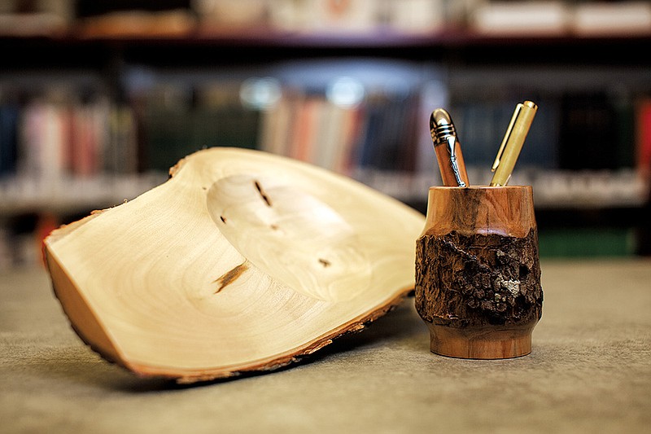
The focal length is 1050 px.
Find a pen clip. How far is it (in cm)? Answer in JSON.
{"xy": [506, 138], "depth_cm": 65.0}
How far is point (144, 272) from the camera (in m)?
0.577
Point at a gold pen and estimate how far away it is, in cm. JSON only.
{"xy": [513, 142], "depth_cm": 64.3}
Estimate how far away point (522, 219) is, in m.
0.621
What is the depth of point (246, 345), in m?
0.581
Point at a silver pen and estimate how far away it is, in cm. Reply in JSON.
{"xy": [447, 149], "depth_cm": 64.0}
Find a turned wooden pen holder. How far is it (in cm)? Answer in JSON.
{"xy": [480, 272], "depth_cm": 61.0}
